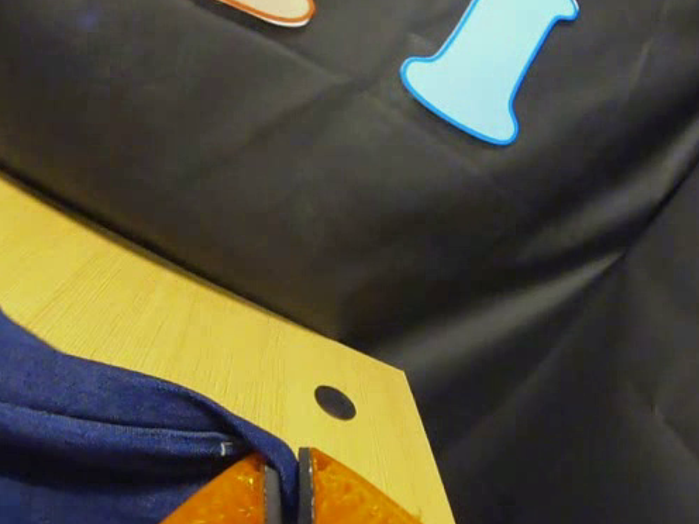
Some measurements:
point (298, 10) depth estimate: 38.9 centimeters.
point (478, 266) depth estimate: 62.5 centimeters.
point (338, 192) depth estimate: 51.3 centimeters.
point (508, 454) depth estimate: 73.7 centimeters.
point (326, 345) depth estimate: 60.8 centimeters.
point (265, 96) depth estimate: 43.8 centimeters.
